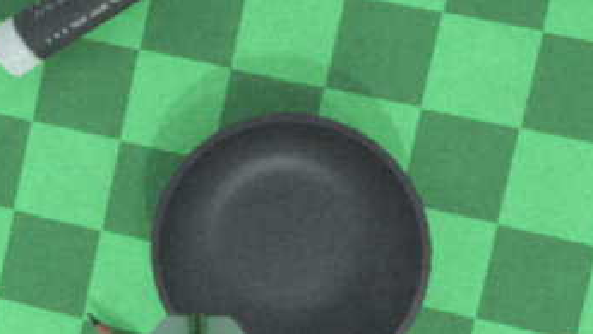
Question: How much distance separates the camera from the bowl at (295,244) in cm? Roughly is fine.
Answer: 20 centimetres

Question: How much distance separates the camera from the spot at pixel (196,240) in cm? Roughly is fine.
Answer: 20 centimetres

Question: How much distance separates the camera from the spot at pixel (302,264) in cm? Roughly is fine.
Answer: 20 centimetres

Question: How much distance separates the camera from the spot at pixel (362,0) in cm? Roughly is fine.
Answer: 20 centimetres

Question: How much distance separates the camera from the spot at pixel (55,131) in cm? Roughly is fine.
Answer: 20 centimetres

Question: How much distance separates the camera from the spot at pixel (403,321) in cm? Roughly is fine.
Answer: 19 centimetres

